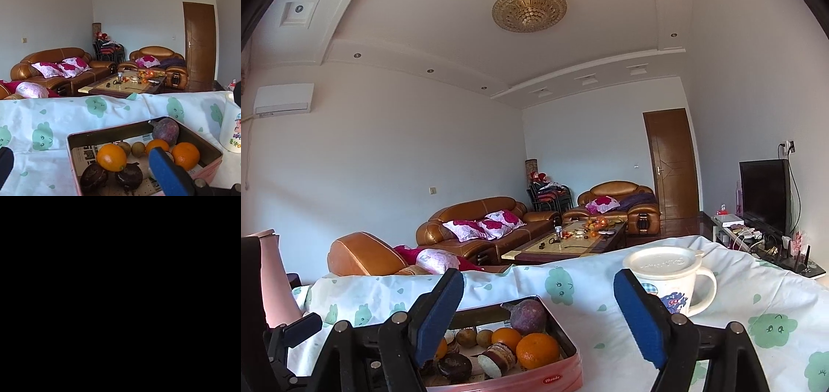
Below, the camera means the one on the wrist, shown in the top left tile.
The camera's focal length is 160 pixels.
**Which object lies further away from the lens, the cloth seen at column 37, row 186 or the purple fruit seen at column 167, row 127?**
The more distant is the purple fruit.

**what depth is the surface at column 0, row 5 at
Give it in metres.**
That's 1.780 m.

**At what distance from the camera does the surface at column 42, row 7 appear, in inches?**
That's 103.5 in.

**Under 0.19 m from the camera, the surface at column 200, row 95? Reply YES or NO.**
NO

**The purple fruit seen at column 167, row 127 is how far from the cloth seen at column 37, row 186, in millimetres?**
Estimated: 223 mm.

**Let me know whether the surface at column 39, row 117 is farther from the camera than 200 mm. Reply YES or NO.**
YES

